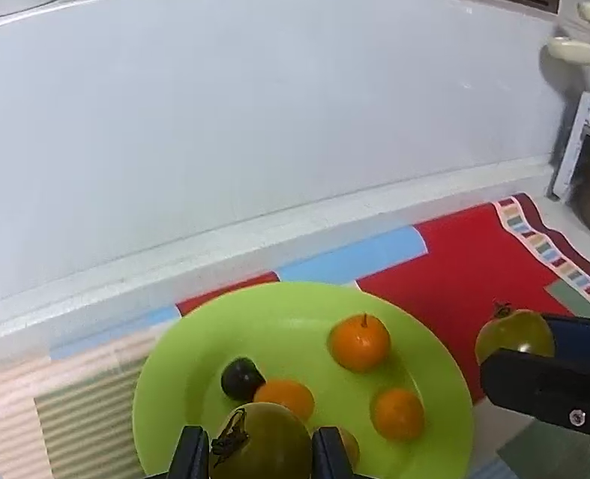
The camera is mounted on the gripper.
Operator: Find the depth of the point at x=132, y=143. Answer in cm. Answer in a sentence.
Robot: The camera sees the point at x=132, y=143 at a depth of 27.8 centimetres.
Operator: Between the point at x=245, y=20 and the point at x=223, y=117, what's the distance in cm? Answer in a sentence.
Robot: Between the point at x=245, y=20 and the point at x=223, y=117, the distance is 6.9 centimetres.
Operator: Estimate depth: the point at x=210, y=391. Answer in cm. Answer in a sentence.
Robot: Measured from the camera, the point at x=210, y=391 is 28.5 centimetres away.
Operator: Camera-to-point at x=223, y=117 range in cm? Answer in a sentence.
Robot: Looking through the camera, the point at x=223, y=117 is about 30.5 centimetres away.
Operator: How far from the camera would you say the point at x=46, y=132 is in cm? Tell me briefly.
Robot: The point at x=46, y=132 is at a depth of 24.2 centimetres.
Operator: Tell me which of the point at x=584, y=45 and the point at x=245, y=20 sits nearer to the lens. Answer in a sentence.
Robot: Depth-wise, of the point at x=584, y=45 and the point at x=245, y=20, the nearer is the point at x=245, y=20.
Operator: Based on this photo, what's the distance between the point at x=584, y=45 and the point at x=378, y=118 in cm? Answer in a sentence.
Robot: Between the point at x=584, y=45 and the point at x=378, y=118, the distance is 27.6 centimetres.
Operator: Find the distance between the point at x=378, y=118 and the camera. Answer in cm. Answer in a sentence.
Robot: The camera is separated from the point at x=378, y=118 by 37.7 centimetres.
